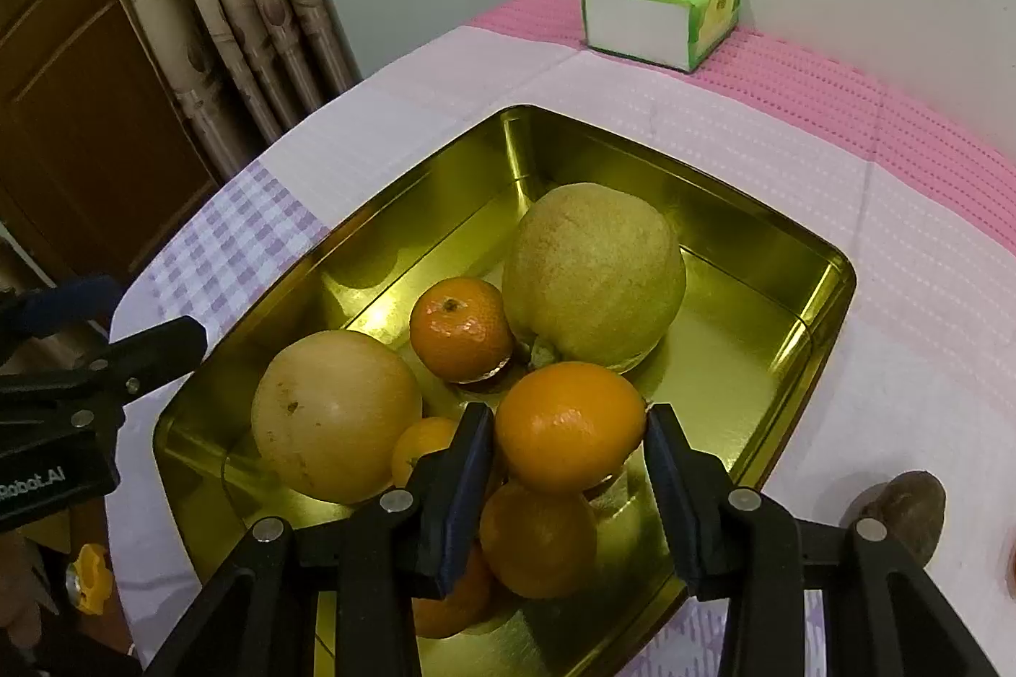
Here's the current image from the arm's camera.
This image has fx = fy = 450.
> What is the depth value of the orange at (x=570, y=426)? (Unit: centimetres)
Estimated at 9.1 centimetres.
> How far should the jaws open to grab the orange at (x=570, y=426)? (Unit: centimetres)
Approximately 3.3 centimetres.
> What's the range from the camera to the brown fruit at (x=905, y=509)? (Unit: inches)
4.0 inches or so.
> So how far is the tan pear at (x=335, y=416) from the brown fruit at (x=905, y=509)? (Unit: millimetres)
Just about 188 millimetres.
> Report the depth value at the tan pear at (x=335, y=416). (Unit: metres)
Estimated at 0.125 metres.
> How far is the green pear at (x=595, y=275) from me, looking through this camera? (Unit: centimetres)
Roughly 13.1 centimetres from the viewpoint.
